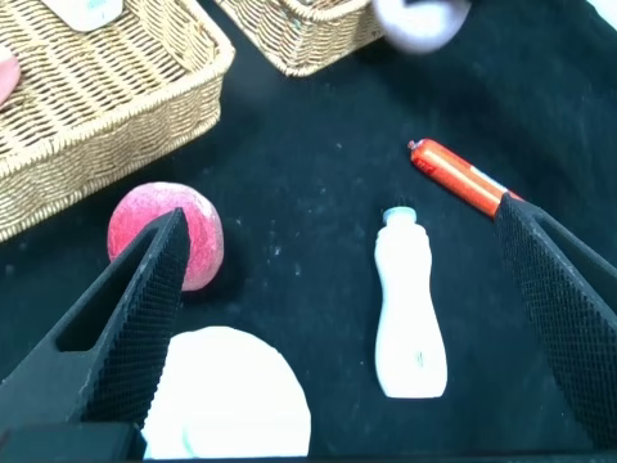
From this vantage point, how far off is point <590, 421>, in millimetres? It's roughly 85 millimetres from the lens.
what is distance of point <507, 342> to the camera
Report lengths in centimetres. It's about 33.3 centimetres away.
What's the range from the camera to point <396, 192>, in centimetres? The camera is 36.2 centimetres from point <396, 192>.
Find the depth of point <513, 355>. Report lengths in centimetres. Approximately 33.0 centimetres.
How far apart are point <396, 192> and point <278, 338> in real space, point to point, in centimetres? Roughly 16.6 centimetres in a straight line.
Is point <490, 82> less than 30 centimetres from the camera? No
